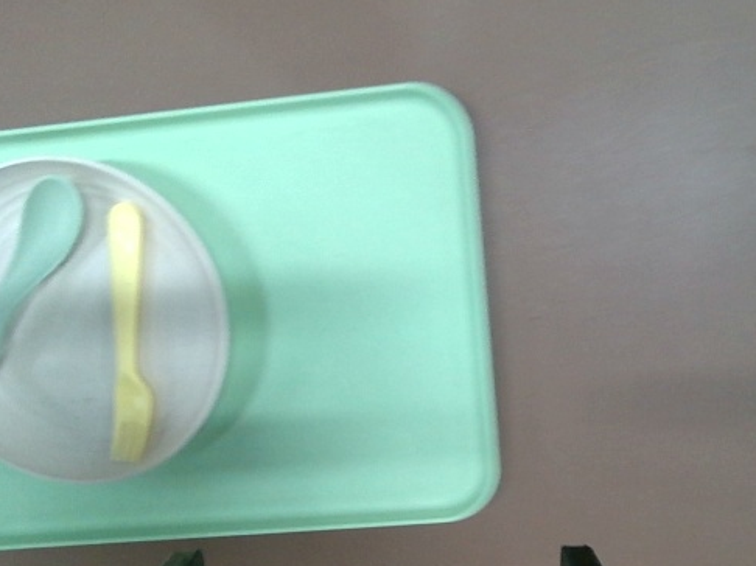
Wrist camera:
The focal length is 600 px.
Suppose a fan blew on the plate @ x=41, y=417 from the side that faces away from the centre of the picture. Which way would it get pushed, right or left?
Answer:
right
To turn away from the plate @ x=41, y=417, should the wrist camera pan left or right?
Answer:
right
